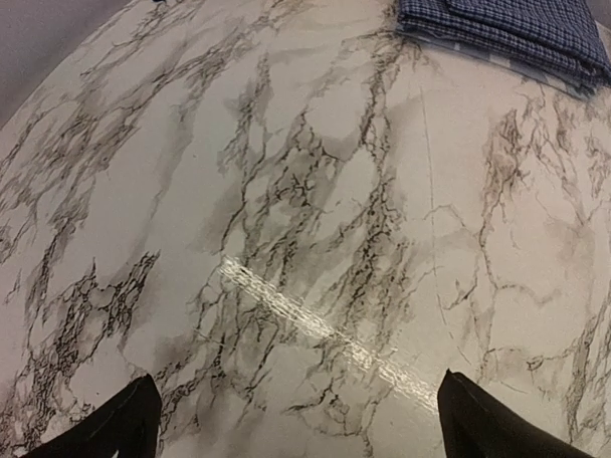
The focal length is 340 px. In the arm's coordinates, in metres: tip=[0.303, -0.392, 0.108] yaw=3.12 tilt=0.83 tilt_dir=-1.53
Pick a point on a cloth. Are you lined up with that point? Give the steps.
Cloth: at (534, 20)
Going straight down, the gripper lands at: (311, 379)
Gap right in the image ≈ 0.209 m
Gap up in the image ≈ 0.256 m
Image right, in the arm's axes = (cos(yaw), sin(yaw)) = (cos(3.12), sin(3.12)) = (-1.000, 0.022)
Image up, in the arm's axes = (-sin(yaw), cos(yaw)) = (-0.022, -1.000)
Move = gap right * image right + gap up * image up = 0.209 * (-1.000, 0.022) + 0.256 * (-0.022, -1.000) = (-0.215, -0.251) m
Goal = tip + move = (0.303, -0.392) + (-0.215, -0.251) = (0.088, -0.643) m
Distance to move = sqrt((-0.215)^2 + (-0.251)^2) = 0.330 m
Lined up (within 0.02 m)? 0.330 >= 0.02, so no
